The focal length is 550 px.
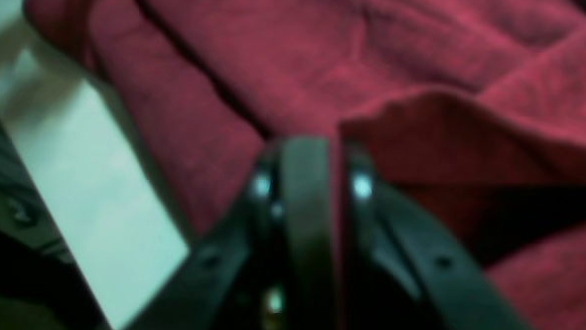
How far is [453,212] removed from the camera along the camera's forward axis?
138mm

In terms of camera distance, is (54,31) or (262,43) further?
(54,31)

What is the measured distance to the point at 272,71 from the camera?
0.211m

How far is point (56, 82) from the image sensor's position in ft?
1.014

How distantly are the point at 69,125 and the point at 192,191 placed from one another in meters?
0.121

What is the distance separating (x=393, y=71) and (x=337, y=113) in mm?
29

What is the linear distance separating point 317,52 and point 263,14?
0.127 feet

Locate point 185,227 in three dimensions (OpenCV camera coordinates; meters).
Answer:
(-0.042, 0.025, 0.215)

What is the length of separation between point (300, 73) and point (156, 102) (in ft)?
0.204

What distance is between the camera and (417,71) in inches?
7.48

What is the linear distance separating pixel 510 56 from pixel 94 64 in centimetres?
21.1

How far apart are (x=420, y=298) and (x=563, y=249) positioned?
6.1 centimetres

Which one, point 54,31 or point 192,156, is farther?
point 54,31

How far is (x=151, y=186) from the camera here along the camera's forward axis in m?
0.235

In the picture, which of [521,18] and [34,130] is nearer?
[521,18]

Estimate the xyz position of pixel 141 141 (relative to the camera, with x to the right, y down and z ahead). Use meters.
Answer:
(-0.067, -0.010, 0.252)

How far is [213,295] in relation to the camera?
78mm

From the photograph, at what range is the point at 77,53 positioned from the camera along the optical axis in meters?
0.309

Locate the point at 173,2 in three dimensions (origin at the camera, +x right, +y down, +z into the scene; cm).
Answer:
(-5.5, -7.5, 26.9)

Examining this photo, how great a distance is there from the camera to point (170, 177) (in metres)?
0.209

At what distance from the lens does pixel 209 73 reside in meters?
0.227
